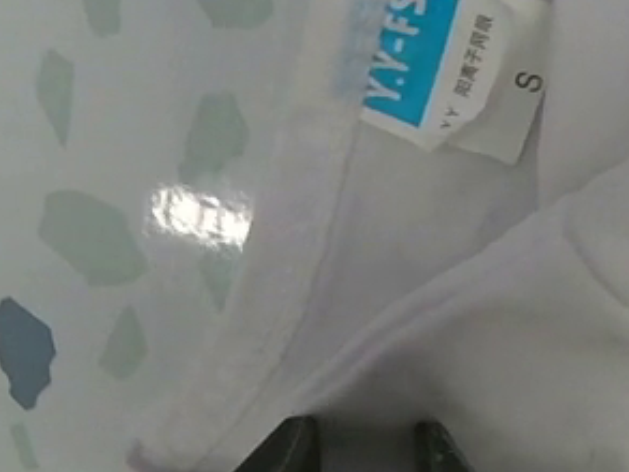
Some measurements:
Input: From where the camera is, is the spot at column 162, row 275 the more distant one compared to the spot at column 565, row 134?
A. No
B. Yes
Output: B. Yes
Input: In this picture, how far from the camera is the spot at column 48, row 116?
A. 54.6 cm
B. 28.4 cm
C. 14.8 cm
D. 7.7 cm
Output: C. 14.8 cm
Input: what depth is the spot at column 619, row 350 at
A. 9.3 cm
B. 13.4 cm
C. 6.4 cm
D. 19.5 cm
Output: B. 13.4 cm
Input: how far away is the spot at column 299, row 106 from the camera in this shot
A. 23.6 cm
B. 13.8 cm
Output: B. 13.8 cm
